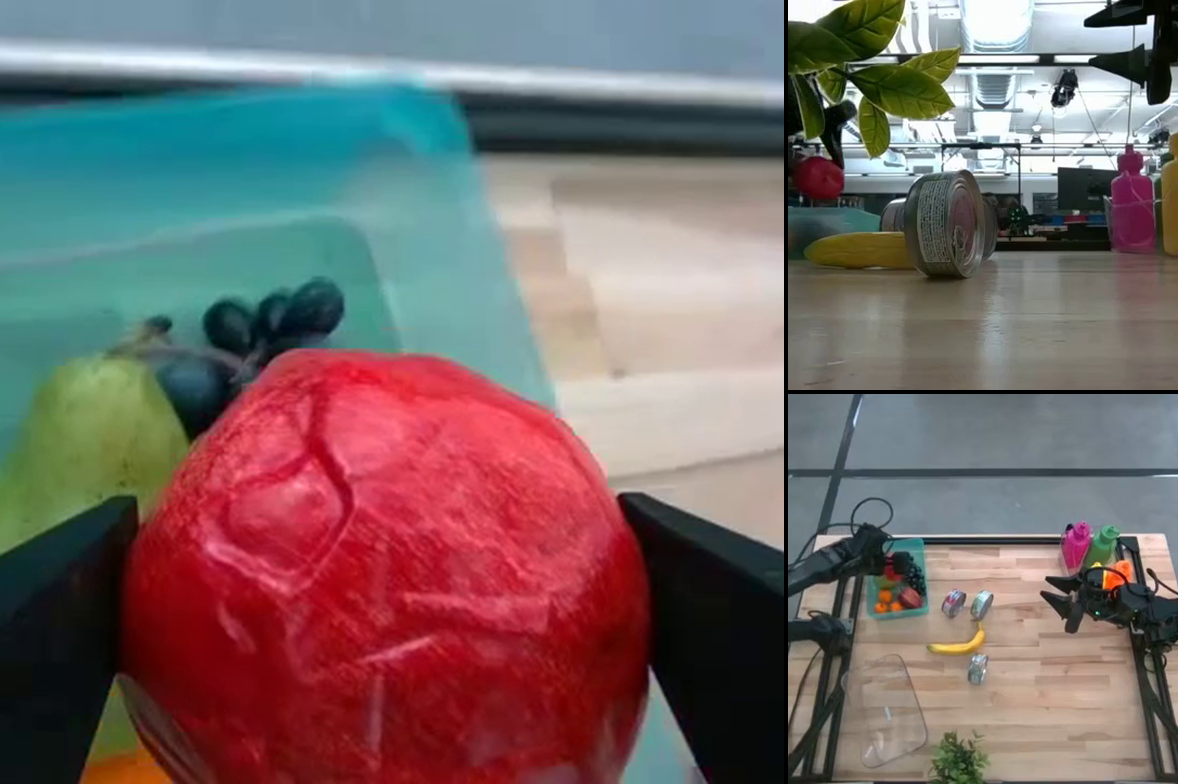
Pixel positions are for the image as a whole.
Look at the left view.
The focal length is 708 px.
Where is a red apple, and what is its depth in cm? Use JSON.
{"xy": [388, 576], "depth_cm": 7.8}
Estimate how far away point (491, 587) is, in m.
0.08
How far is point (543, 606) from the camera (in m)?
0.08
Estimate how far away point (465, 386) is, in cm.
9.6
